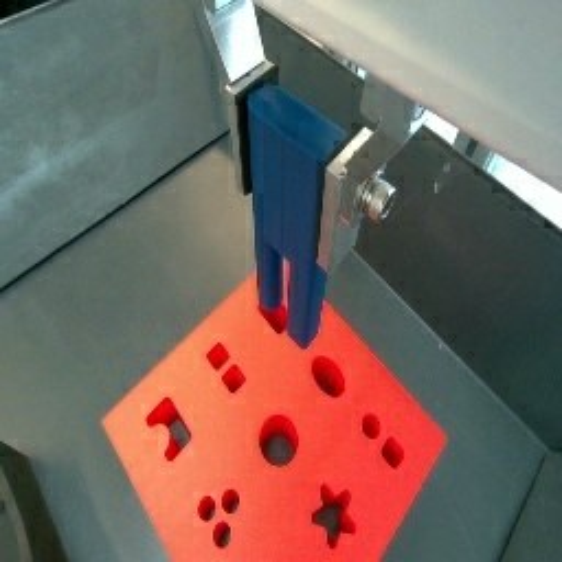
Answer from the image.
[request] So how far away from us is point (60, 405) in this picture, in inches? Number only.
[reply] 14.5
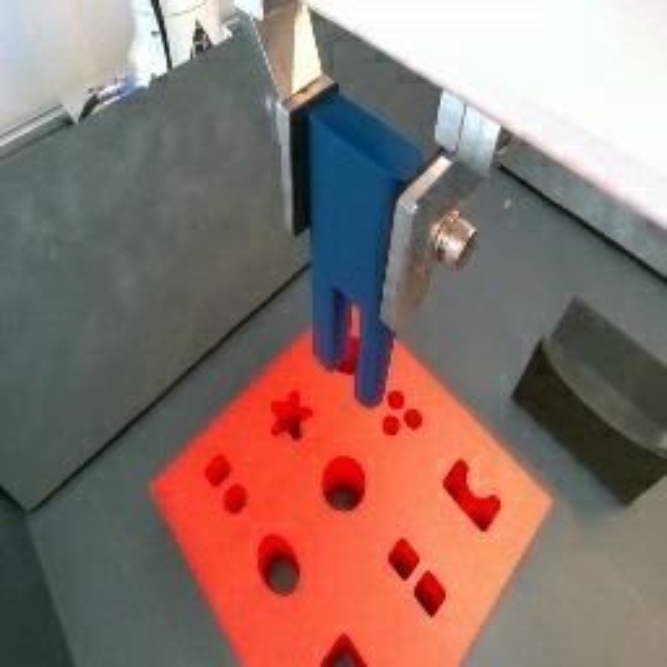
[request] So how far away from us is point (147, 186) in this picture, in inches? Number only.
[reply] 16.0
